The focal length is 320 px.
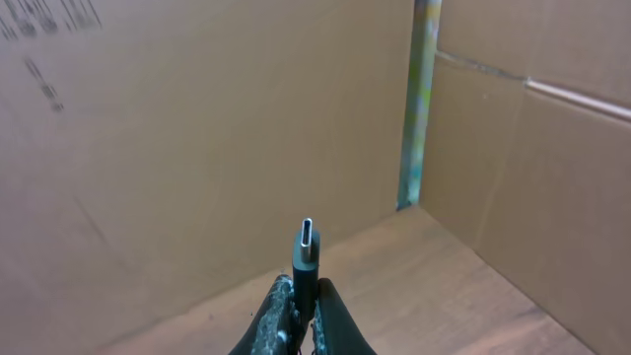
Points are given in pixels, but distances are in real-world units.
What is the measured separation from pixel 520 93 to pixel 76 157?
0.736 m

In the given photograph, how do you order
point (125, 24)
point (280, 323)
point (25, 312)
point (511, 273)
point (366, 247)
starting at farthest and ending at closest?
point (366, 247) > point (511, 273) > point (25, 312) > point (125, 24) > point (280, 323)

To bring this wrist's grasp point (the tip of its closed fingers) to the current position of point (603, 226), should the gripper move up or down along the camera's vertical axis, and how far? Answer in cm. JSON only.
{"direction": "down", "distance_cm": 4.4}

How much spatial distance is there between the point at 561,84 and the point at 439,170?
0.352m

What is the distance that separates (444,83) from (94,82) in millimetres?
646

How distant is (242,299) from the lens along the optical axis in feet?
2.486

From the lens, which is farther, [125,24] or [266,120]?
[266,120]

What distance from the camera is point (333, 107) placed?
0.667m

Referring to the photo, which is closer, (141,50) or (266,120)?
(141,50)

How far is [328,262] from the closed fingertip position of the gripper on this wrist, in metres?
0.742

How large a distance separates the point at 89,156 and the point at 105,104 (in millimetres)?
92

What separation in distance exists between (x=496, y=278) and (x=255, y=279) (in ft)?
1.850

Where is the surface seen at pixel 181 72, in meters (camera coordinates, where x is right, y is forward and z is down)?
(-0.209, 0.508, -0.165)

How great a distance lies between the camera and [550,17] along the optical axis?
461mm

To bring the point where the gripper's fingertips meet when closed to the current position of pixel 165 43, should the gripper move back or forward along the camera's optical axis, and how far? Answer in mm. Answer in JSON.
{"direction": "forward", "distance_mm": 384}

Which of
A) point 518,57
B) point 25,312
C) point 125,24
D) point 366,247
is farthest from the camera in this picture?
point 366,247

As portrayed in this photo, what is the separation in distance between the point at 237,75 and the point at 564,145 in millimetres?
548

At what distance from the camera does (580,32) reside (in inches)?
17.15

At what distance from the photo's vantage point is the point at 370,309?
2.294ft

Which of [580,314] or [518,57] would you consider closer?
[518,57]

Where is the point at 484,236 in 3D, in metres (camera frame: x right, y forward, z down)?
(0.398, 0.736, 0.139)

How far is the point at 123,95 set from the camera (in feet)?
1.597

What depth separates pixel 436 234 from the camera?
837 millimetres

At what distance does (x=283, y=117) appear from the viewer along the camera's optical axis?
24.68 inches

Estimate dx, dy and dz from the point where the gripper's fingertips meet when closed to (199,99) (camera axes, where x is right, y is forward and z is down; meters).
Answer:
(-0.191, 0.445, -0.165)

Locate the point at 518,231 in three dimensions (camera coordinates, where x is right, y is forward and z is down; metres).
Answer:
(0.418, 0.645, 0.112)

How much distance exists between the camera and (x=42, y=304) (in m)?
0.592
